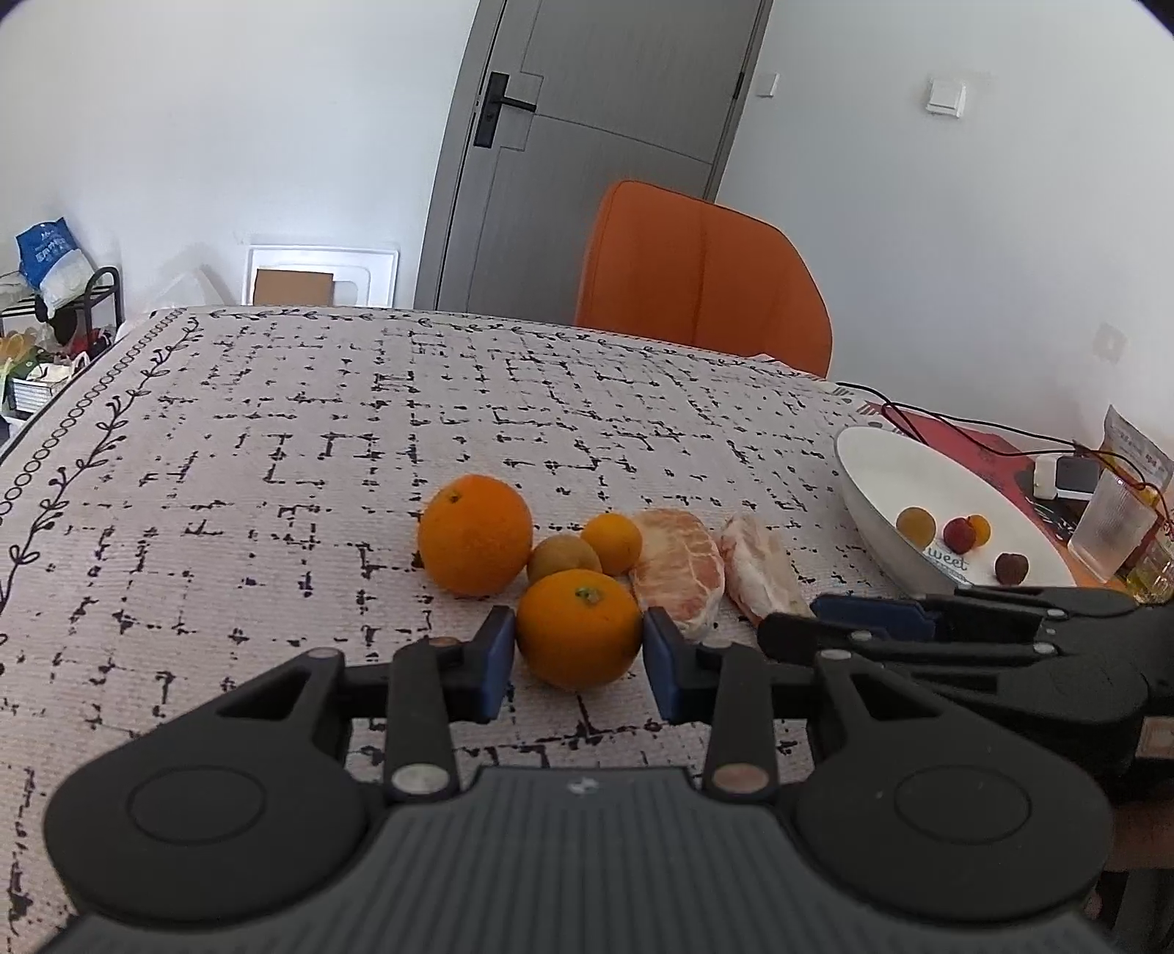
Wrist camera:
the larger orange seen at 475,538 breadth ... 3.9 centimetres
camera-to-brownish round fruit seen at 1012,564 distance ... 27.7 centimetres
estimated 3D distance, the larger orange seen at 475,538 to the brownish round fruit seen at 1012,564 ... 33.9 centimetres
